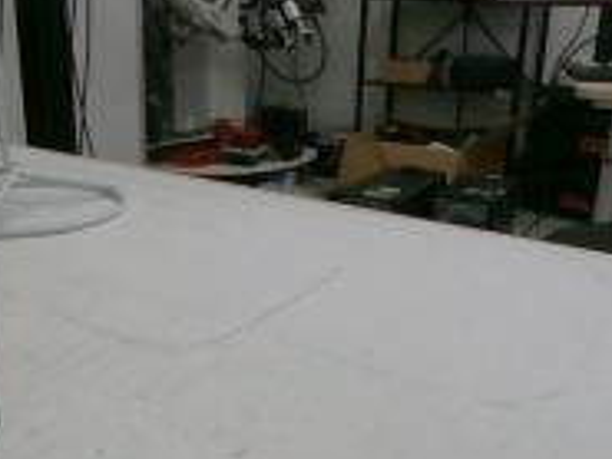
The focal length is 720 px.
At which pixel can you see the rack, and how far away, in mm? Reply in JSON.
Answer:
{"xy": [21, 209], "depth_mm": 477}

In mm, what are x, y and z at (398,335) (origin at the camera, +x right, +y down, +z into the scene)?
(39, 46, 313)

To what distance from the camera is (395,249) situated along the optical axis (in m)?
0.424

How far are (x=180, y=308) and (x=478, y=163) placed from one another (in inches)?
96.10

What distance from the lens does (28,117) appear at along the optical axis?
1460 mm

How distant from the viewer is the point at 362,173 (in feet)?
9.200

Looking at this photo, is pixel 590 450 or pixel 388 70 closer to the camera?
pixel 590 450

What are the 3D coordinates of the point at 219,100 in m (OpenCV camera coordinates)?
(-0.398, -0.586, 3.290)

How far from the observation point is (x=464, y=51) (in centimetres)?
321.4

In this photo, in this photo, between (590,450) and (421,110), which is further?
(421,110)

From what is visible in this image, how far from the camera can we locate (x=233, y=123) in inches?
127.93

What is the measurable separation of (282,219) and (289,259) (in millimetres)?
75

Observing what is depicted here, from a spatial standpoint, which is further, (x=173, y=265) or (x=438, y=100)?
(x=438, y=100)

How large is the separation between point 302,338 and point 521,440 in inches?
3.98

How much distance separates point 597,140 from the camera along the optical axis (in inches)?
105.74

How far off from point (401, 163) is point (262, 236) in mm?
2275

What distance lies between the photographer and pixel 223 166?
3114 mm

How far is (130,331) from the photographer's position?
304 mm
